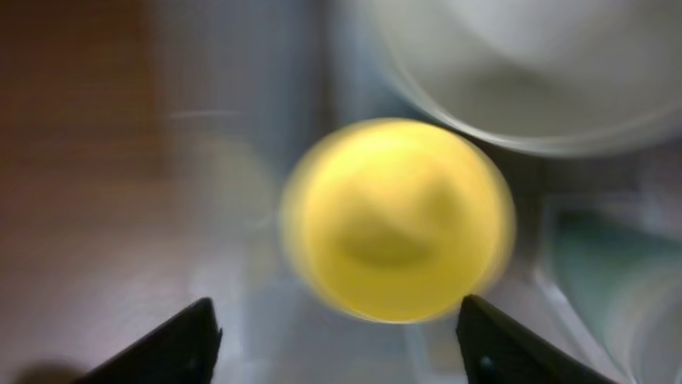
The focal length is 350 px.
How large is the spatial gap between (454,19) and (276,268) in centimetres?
22.7

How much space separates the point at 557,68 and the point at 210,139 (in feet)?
0.83

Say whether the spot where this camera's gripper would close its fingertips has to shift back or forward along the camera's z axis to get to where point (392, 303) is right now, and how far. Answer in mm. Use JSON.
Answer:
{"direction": "forward", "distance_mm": 125}

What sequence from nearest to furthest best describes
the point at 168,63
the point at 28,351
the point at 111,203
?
the point at 168,63 < the point at 111,203 < the point at 28,351

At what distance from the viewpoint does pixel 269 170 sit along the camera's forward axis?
0.27 metres

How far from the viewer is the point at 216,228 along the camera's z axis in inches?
11.20

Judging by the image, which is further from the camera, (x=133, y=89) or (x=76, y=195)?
(x=76, y=195)

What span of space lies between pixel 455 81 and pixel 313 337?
0.23 meters

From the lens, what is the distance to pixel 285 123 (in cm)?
26.0

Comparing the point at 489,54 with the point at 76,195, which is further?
the point at 76,195

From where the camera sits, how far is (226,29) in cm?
24.9

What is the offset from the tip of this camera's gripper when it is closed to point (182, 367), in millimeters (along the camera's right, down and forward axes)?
(-34, 5, -20)

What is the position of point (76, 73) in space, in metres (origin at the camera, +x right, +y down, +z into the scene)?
(-0.208, -0.094, 0.268)

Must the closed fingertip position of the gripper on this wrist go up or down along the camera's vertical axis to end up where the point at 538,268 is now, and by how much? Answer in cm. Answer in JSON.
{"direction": "down", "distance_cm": 2.3}

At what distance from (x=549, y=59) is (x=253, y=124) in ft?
0.69

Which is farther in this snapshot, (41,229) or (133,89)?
(41,229)

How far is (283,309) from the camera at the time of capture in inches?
11.58

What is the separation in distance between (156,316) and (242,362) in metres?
0.09

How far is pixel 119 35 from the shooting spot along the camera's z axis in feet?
0.85

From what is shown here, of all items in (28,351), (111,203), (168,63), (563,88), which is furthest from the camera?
(28,351)

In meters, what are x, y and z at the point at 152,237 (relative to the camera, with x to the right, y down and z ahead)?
(-0.160, 0.037, 0.292)

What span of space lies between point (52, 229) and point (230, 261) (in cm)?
16.3

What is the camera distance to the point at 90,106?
273mm

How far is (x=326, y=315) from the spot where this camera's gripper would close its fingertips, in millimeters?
208

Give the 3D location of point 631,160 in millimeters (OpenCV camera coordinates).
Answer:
(203, -23, 240)

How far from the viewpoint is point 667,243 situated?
234 mm

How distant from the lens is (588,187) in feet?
0.81
